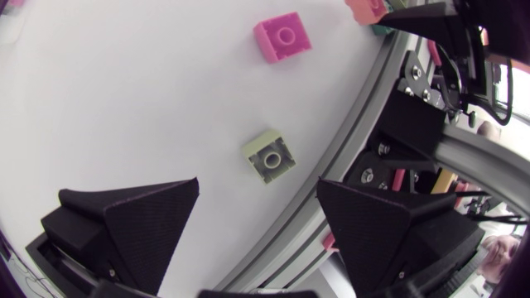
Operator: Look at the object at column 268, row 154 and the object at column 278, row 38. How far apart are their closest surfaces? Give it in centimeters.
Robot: 5
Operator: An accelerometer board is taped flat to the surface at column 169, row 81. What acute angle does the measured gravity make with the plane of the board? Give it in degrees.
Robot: 90
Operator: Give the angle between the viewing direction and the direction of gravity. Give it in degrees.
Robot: 27
